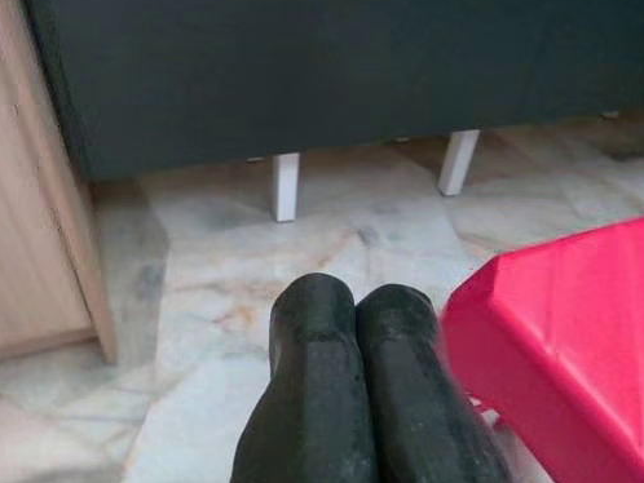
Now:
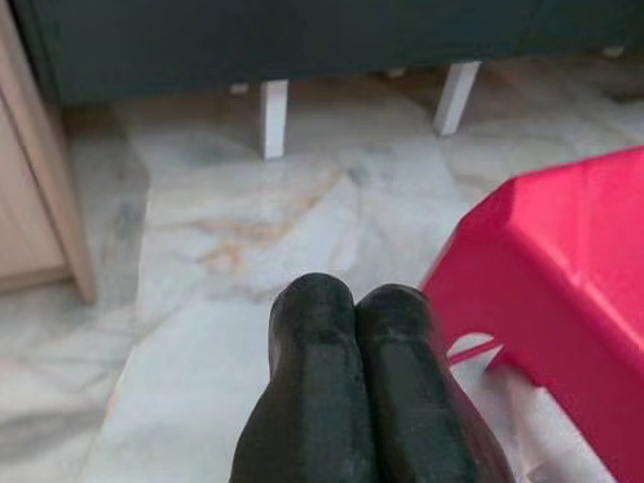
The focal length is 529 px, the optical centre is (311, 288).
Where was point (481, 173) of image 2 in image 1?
[484, 231]
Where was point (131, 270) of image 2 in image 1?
[151, 330]
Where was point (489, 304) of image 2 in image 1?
[478, 371]
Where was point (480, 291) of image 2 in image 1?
[469, 359]
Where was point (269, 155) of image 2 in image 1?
[281, 219]
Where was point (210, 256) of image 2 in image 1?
[225, 316]
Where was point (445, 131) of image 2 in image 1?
[449, 192]
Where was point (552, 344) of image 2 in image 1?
[533, 409]
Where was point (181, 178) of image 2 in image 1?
[199, 242]
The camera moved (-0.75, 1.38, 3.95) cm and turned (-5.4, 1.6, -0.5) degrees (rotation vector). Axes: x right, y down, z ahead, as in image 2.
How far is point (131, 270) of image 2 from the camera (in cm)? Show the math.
Same point in image 1: (151, 330)
Lens distortion: small
With the camera's turn undone = (151, 330) rotated by (5.4, -1.6, 0.5) degrees = (135, 279)
Shift in y = 279 - 270 = 9 px, too small to triangulate
Estimated depth ≈ 82.9 cm
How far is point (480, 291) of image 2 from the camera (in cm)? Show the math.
Same point in image 1: (469, 359)
Lens distortion: small
With the camera's turn undone = (469, 359) rotated by (5.4, -1.6, 0.5) degrees = (451, 310)
Shift in x = 451 - 480 = -29 px
Pixels from centre = 451 - 311 = 140 px
Depth = (focal length · move right - pixels from centre · move ahead) / shift = (529 · (-0.75) - 140 · 3.95) / (-29) = (-396.75 - 553) / (-29) = -949.75 / (-29) = 32.8 cm
